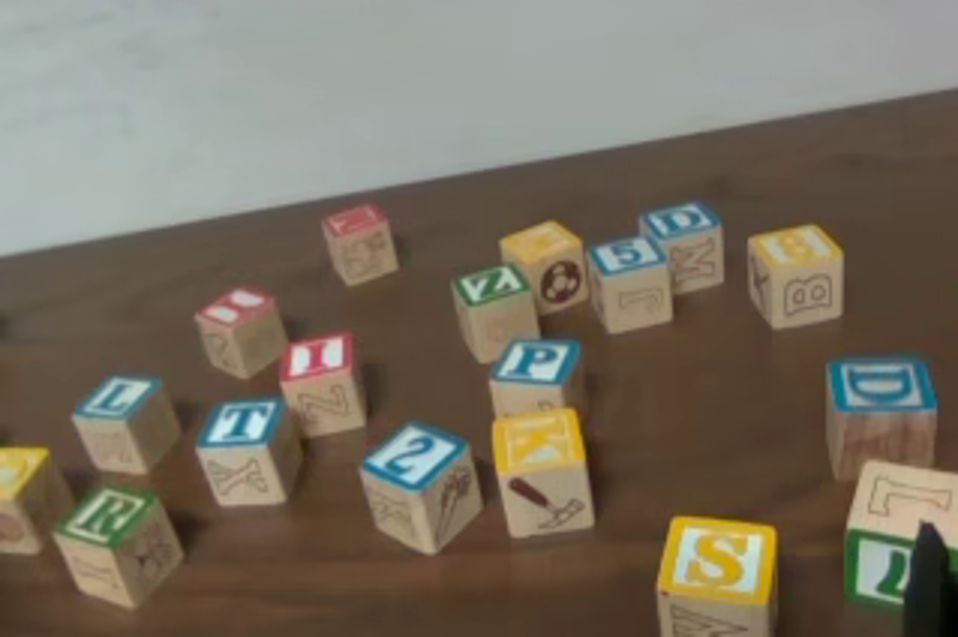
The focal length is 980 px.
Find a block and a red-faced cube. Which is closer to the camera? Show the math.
Block: at (722, 554), depth ≈ 27.7 cm
Red-faced cube: at (322, 386), depth ≈ 40.3 cm
Depths: 27.7 < 40.3
Closer: block
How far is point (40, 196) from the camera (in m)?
0.647
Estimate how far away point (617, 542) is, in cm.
33.1
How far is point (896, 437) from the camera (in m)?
0.314
